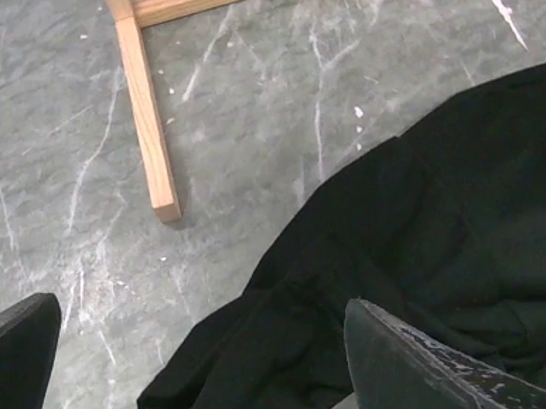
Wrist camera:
The t-shirt sleeve at [235, 392] lies at a distance from the surface at [160, 217] of about 11 cm.
Measured from the camera, the t-shirt sleeve at [235, 392] is 23 cm away.
The segment joining the surface at [234, 92] and the surface at [79, 53] has a length of 11 cm.
